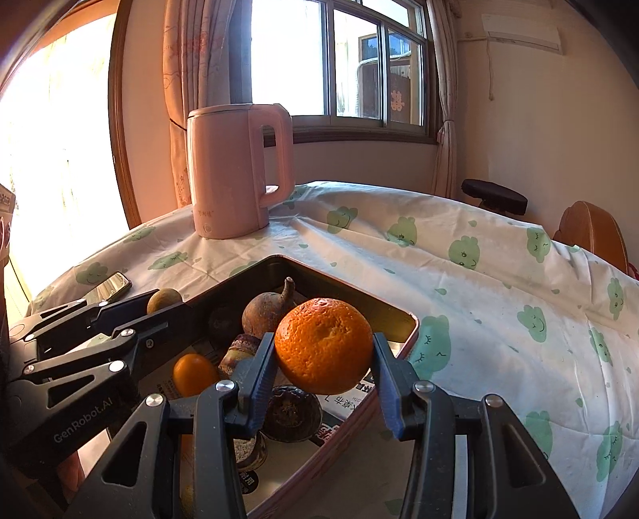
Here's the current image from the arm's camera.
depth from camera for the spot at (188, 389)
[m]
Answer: 0.129m.
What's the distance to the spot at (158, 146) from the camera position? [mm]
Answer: 709mm.
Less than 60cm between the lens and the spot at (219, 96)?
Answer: No.
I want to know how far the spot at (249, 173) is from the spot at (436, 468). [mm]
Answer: 385mm.
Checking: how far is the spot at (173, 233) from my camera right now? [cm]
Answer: 37.9cm.
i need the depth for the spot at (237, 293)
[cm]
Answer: 20.9cm.
